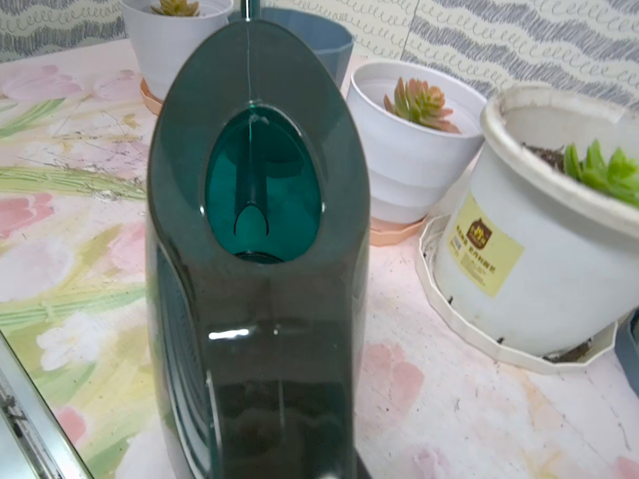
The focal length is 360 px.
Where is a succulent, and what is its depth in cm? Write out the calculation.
Location: (175, 6)
Edge pixels: (159, 5), (198, 5)
Apparent size = 198 − 159 = 39 px
True size ≈ 4.6 cm
Depth = focal length × true size / apparent size = 360 × 4.6 / 39 = 42.5 cm
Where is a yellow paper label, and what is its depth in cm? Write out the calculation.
Location: (484, 250)
Edge pixels: (455, 220), (508, 275)
Apparent size = √((508 − 455)² + (275 − 220)²) = 76 px
True size ≈ 5.5 cm
Depth = focal length × true size / apparent size = 360 × 5.5 / 76 = 26.1 cm
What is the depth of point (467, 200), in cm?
27.6
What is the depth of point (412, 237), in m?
0.370
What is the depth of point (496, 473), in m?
0.228
